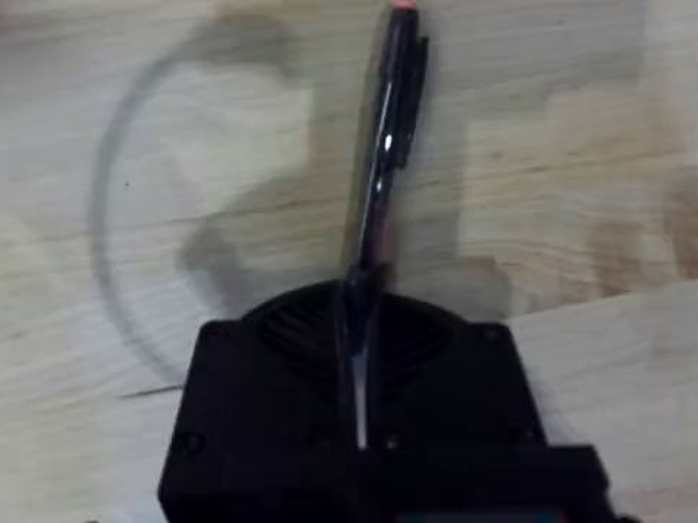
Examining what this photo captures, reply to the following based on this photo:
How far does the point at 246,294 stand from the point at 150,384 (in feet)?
0.178

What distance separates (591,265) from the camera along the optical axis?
21.1 centimetres

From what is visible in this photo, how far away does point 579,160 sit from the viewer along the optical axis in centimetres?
20.2

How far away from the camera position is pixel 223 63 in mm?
190

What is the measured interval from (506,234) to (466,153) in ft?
0.118

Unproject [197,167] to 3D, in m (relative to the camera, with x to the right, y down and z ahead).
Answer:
(-0.056, -0.035, 0.197)

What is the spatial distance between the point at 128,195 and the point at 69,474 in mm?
120

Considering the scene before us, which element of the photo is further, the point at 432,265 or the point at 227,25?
the point at 432,265

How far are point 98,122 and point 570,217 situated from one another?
0.181 metres

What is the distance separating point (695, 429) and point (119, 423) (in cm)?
24.3

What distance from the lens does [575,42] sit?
19.3 cm

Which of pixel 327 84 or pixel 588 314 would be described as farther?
pixel 588 314

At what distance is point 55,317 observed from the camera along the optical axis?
20.7 centimetres

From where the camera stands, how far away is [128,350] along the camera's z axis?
211mm

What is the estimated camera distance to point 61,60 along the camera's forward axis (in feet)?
0.615

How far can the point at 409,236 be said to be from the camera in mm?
206

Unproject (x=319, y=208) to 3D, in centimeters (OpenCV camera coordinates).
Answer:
(-1.1, -2.0, 20.2)

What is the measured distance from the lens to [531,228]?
0.681 ft

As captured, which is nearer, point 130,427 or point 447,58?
point 447,58

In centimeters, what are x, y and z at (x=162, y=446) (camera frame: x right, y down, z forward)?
(-7.7, 7.7, 22.1)

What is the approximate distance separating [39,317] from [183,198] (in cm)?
7.4
